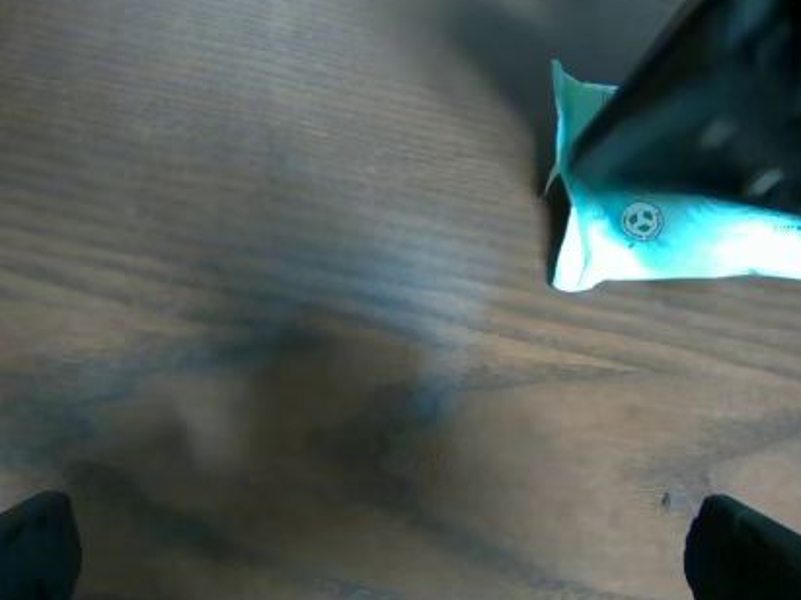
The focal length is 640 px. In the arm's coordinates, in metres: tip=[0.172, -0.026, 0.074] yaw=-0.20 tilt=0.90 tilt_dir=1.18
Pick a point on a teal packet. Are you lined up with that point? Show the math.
Teal packet: at (644, 236)
Going straight down, the gripper lands at: (300, 559)
Offset right in the picture ≈ 0.104 m
Offset up in the picture ≈ 0.100 m
Picture right, in the arm's axes = (cos(yaw), sin(yaw)) = (cos(-0.20), sin(-0.20)) = (0.980, -0.199)
Picture up, in the arm's axes = (-sin(yaw), cos(yaw)) = (0.199, 0.980)
Move = offset right · picture right + offset up · picture up = 0.104 · (0.980, -0.199) + 0.100 · (0.199, 0.980) = (0.122, 0.077) m
New position = tip + move = (0.172, -0.026) + (0.122, 0.077) = (0.294, 0.051) m
Distance to move = √(0.122² + 0.077²) = 0.144 m
Lined up (within 0.02 m)? 0.144 ≥ 0.02, so no
